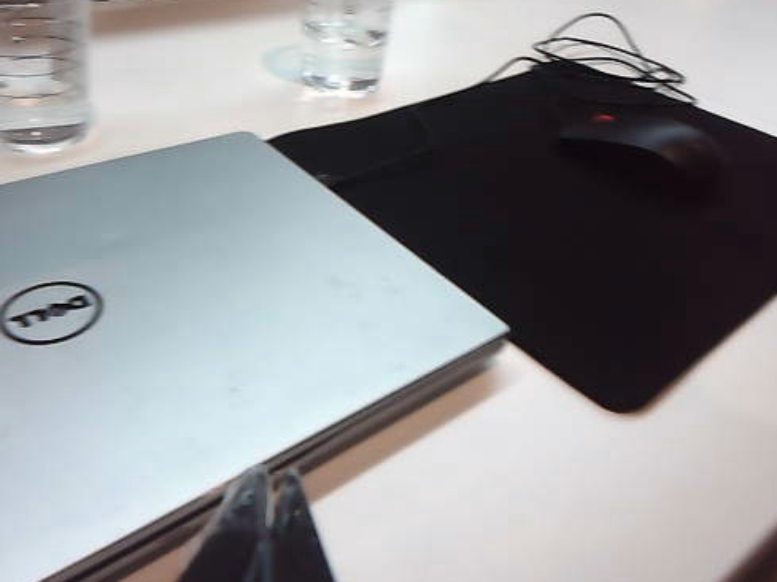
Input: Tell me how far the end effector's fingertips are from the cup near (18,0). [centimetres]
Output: 38.6 centimetres
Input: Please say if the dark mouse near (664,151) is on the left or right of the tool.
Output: Right
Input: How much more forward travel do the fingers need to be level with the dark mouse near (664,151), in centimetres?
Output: 37.0 centimetres
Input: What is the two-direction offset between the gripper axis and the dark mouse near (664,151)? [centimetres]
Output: Right 21.5 centimetres, then down 11.7 centimetres
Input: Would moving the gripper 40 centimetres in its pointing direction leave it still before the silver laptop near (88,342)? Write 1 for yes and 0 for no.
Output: 0
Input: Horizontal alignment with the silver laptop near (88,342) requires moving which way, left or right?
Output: Left
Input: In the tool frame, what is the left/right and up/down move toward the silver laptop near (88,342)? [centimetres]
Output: Left 9.5 centimetres, then down 10.7 centimetres
